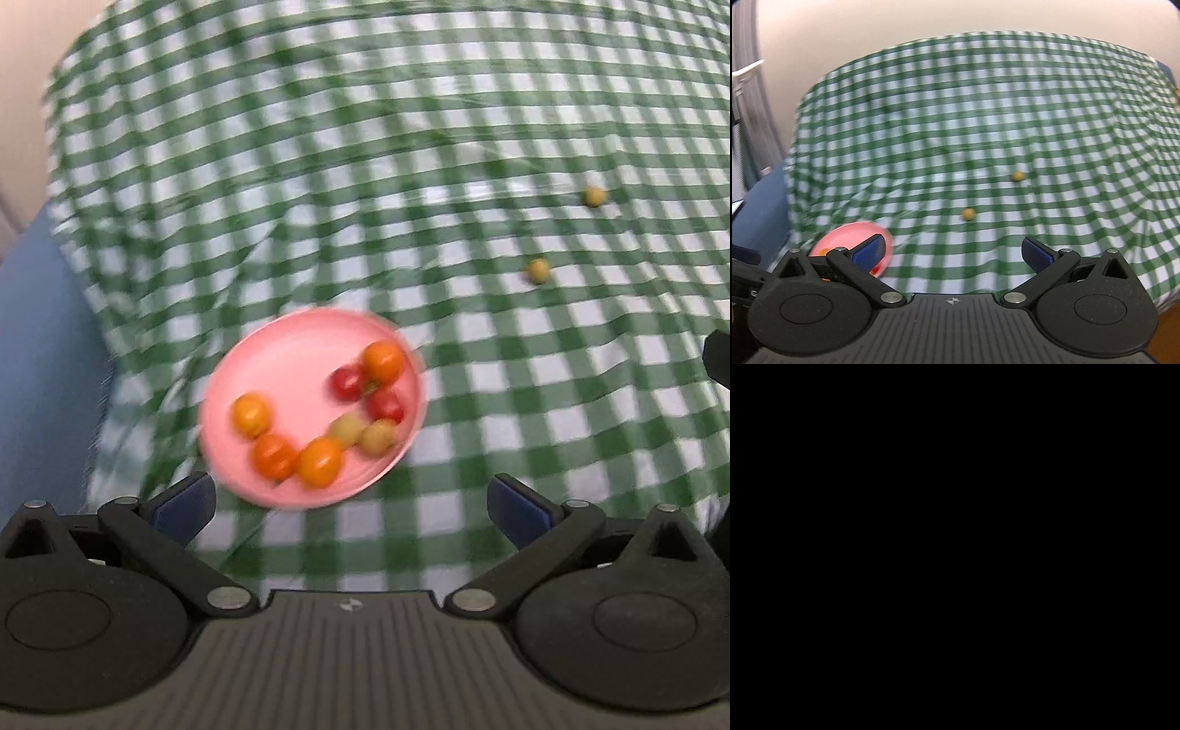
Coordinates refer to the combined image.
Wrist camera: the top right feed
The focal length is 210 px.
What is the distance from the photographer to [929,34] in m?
0.665

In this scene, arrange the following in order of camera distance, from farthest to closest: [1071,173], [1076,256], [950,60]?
[950,60] > [1071,173] > [1076,256]

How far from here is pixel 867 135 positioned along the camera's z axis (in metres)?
0.649

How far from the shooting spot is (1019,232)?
0.394 m

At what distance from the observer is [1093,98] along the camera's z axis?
0.563 metres

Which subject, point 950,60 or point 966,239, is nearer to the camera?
point 966,239

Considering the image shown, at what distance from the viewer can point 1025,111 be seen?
0.619 meters

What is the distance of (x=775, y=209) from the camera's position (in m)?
0.390

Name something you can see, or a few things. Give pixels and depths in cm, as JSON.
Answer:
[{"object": "green-and-white checked tablecloth", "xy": [984, 112], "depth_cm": 63.6}]

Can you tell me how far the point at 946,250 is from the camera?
393mm

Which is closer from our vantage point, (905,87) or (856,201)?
(856,201)

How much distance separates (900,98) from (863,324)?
70.3 centimetres

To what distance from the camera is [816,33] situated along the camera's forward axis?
612 millimetres

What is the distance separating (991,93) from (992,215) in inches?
16.37

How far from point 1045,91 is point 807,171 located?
2.698ft

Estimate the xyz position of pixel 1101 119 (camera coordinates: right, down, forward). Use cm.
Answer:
(48.4, -22.3, 53.8)

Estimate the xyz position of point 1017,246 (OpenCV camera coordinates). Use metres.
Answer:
(0.116, 0.108, 0.362)

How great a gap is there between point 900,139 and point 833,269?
61.3 centimetres
